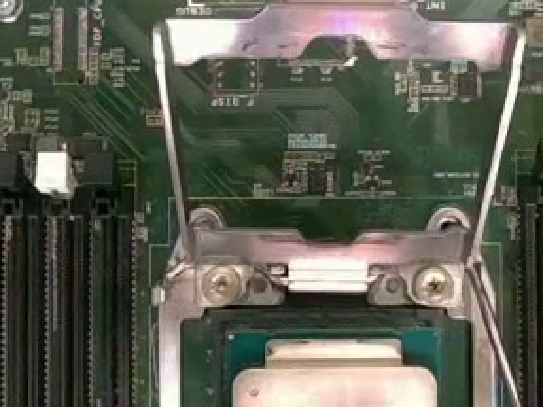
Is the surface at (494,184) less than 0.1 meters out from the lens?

no

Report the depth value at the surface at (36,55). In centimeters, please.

17.4 centimeters

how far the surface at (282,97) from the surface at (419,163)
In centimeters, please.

3.5 centimeters

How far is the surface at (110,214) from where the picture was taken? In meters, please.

0.169 meters

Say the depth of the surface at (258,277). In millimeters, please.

168 millimeters

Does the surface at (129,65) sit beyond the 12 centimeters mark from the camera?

yes

